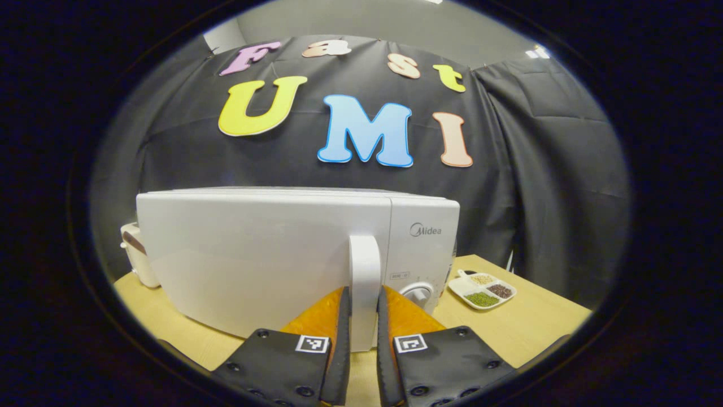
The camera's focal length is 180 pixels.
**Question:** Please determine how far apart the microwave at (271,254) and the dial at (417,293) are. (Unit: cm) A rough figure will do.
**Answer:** 15 cm.

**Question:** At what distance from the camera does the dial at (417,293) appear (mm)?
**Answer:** 157 mm.

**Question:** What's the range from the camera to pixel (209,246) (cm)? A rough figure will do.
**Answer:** 14 cm.

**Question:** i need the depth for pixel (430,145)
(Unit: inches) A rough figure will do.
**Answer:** 27 in.

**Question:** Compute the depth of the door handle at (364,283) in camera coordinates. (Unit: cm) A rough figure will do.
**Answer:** 12 cm.

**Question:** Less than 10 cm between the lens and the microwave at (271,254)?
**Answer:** No.

